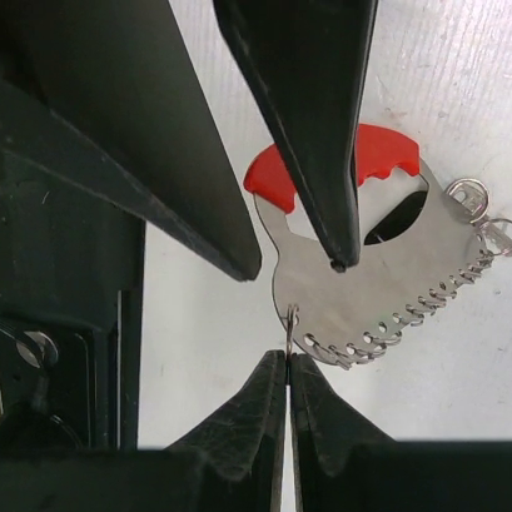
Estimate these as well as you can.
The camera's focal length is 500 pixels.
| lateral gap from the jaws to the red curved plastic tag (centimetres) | right by 4.5 |
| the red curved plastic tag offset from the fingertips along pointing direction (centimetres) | 12.7 |
